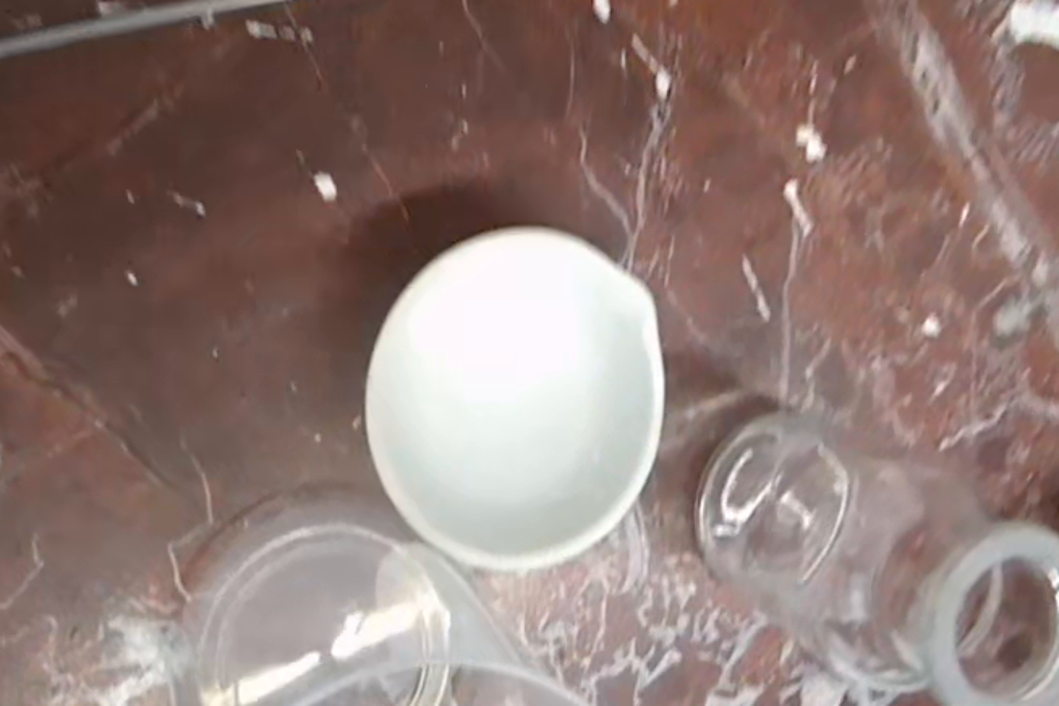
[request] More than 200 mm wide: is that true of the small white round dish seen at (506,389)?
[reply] no
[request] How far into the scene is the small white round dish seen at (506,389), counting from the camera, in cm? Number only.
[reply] 23.5
